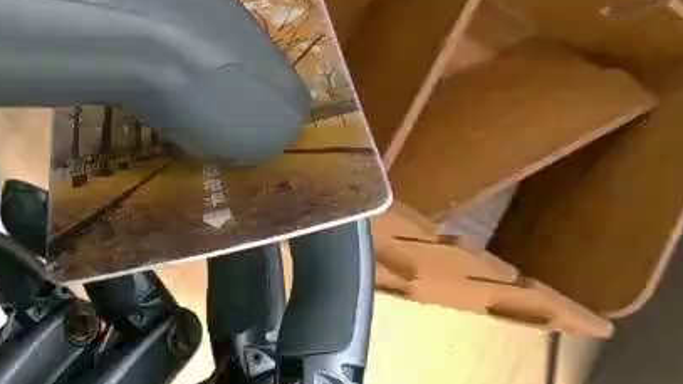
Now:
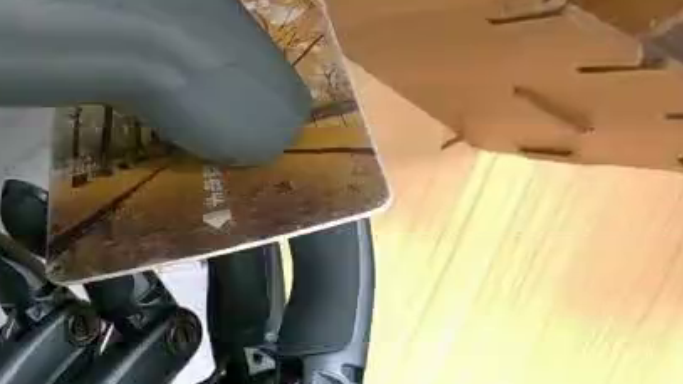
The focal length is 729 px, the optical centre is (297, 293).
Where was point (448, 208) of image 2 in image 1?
hidden
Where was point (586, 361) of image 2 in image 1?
out of view
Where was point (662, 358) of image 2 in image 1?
out of view
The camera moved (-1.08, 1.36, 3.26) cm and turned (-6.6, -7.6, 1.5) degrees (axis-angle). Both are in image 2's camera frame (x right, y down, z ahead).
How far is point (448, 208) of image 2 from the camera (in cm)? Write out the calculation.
In image 1: hidden, so can't triangulate
Estimated depth: about 28.4 cm
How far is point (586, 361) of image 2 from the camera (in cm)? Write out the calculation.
In image 1: out of view, so can't triangulate
Estimated depth: about 34.4 cm
